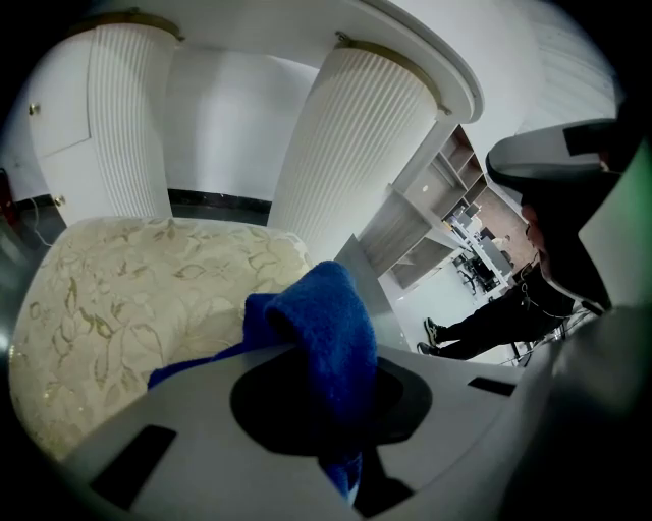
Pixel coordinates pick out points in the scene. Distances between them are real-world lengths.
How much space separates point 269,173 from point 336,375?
2.687ft

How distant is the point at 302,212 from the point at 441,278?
2.637 metres

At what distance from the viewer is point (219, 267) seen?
113 millimetres

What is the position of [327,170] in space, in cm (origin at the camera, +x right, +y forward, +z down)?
(0.3, 29.0, -19.1)

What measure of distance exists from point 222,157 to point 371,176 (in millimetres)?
661

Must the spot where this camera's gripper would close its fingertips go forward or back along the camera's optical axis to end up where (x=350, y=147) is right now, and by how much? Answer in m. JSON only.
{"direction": "forward", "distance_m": 0.137}

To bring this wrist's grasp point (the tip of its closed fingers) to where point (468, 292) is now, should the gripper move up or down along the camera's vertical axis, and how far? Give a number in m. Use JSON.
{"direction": "down", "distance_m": 0.568}

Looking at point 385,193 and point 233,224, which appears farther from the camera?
point 385,193

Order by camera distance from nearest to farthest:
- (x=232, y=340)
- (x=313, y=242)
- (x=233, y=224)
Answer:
(x=232, y=340) < (x=233, y=224) < (x=313, y=242)

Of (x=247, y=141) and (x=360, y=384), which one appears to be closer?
(x=360, y=384)

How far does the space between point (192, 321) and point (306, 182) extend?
1.079 ft

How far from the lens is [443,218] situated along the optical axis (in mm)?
1090

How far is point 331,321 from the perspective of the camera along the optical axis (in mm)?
84

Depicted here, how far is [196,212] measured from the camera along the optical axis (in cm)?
61.5

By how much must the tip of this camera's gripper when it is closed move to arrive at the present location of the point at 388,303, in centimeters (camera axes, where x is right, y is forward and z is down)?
(33.9, 68.9, 17.5)

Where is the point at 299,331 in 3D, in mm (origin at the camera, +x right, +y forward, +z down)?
(-15, 81, 38)

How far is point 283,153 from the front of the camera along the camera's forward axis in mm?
605

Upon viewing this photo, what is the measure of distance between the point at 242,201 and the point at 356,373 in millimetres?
886

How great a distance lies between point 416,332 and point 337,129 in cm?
152.2

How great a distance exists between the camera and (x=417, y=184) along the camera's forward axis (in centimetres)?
90.9

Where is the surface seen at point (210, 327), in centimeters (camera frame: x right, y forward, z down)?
(-7.7, 8.4, 4.3)

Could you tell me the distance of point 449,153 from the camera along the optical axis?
27.85 inches

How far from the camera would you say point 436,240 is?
812 mm

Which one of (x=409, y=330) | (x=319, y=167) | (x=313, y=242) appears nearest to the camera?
(x=319, y=167)

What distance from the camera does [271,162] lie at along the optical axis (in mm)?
622

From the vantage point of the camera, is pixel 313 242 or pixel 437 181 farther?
pixel 437 181

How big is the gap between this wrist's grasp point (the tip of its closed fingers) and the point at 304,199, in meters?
0.318
